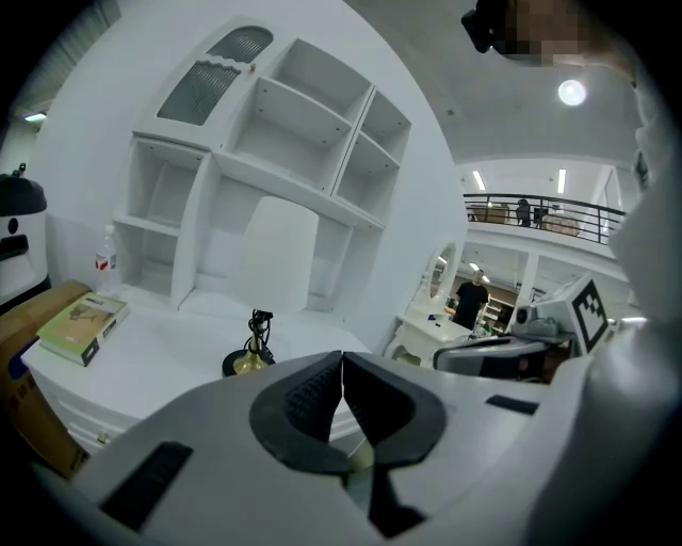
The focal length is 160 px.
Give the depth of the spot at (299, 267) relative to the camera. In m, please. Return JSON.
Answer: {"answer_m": 0.269}
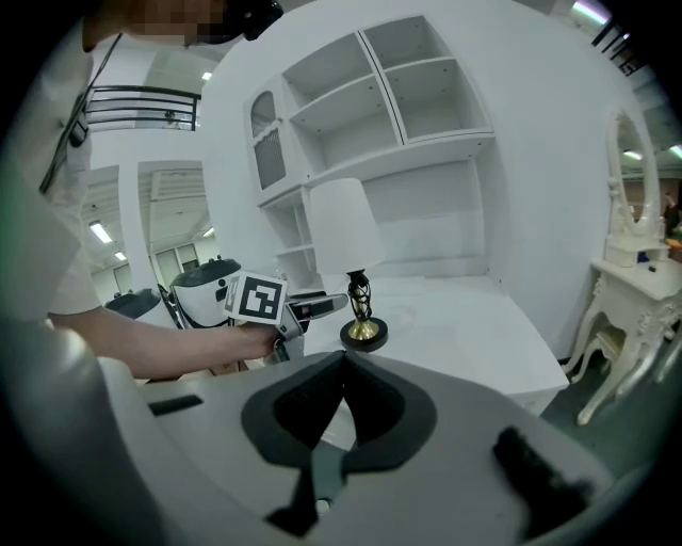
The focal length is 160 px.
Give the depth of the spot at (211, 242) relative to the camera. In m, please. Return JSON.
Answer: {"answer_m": 4.121}
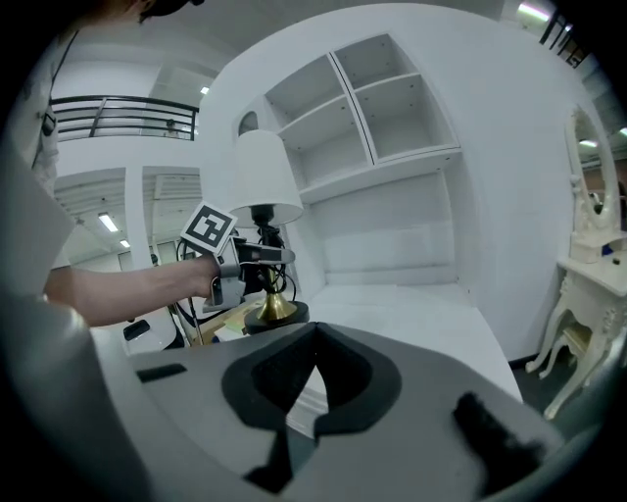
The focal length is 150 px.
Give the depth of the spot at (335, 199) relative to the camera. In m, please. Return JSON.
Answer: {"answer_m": 0.792}
